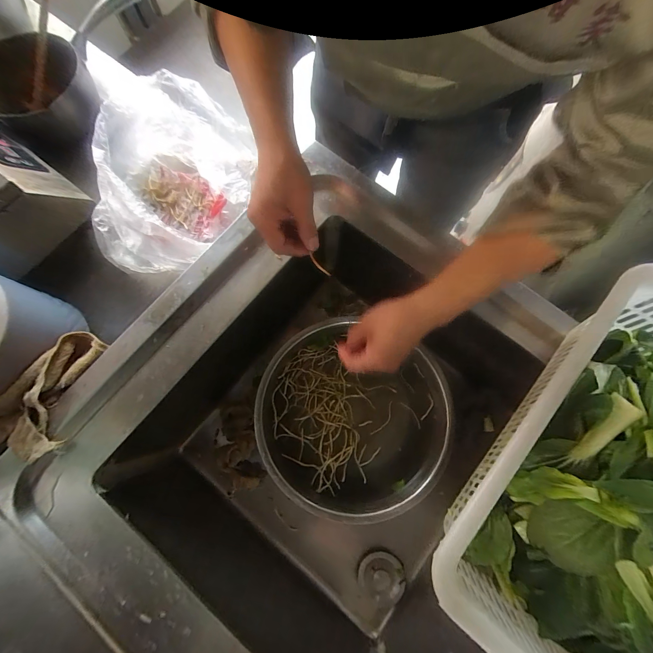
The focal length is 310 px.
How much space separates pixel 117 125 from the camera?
0.458 meters

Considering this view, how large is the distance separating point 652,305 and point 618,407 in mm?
138

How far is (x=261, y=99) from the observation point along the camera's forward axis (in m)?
0.338

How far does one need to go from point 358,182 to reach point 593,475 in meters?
0.466

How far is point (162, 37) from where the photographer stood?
1.321 meters

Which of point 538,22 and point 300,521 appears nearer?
point 538,22

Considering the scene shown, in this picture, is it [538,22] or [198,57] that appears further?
[198,57]

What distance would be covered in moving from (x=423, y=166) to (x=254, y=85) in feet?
0.984

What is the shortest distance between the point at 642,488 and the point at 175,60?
1.930 metres

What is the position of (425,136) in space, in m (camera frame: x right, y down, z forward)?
(0.160, -0.307, 0.509)

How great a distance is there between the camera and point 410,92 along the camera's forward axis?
340 millimetres

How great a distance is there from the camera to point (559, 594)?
312mm

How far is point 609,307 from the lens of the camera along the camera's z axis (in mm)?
320

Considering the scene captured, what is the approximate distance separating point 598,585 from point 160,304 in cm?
57.4

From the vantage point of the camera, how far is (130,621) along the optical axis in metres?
0.371

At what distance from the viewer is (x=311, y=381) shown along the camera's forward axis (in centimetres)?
59.7

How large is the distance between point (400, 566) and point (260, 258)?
23.84 inches

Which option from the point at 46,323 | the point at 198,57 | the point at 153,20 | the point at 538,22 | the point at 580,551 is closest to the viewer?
the point at 538,22

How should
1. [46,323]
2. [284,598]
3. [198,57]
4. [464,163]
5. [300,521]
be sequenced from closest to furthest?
[46,323] < [464,163] < [284,598] < [300,521] < [198,57]

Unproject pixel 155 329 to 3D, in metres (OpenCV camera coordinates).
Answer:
(-0.235, 0.004, 0.432)

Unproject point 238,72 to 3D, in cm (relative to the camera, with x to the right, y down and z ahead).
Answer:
(-9.7, -28.0, 34.7)

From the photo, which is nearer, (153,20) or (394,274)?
(394,274)

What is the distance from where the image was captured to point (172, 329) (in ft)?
1.435
